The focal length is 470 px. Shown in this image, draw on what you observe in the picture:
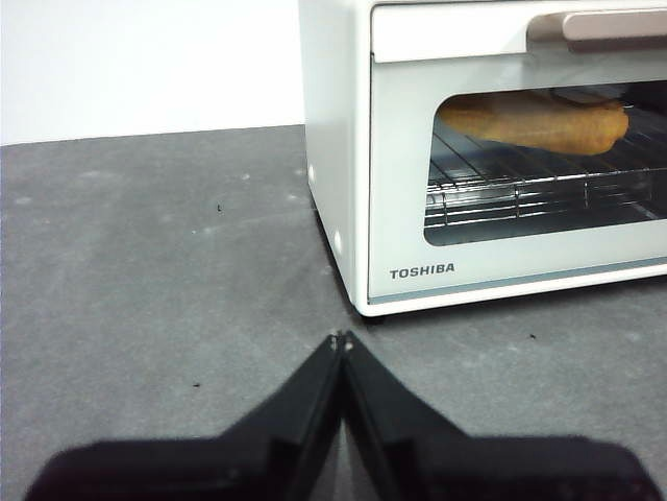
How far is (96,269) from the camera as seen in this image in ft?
1.287

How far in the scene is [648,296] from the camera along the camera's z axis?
0.348 meters

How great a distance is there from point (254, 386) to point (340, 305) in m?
0.092

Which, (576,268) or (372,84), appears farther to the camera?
(576,268)

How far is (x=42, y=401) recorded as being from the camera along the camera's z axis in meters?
0.276

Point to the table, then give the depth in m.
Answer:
(156,261), 0.402 m

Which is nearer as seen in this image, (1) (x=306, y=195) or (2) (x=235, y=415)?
(2) (x=235, y=415)

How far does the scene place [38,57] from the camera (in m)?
0.621

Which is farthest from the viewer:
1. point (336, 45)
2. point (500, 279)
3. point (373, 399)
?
point (500, 279)

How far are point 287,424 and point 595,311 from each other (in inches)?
12.43

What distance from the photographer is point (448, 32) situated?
0.705ft

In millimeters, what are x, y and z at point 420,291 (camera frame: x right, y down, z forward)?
(50, 25, 296)

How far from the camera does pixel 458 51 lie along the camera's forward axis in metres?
0.220

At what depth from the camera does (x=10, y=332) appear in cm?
32.8

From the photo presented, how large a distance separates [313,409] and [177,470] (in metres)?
0.037

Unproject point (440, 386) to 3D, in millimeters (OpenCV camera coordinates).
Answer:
(58, 80, 279)

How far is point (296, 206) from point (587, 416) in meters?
0.321

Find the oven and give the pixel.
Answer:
[479,156]

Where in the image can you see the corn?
(537,123)

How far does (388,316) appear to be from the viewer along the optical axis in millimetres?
333
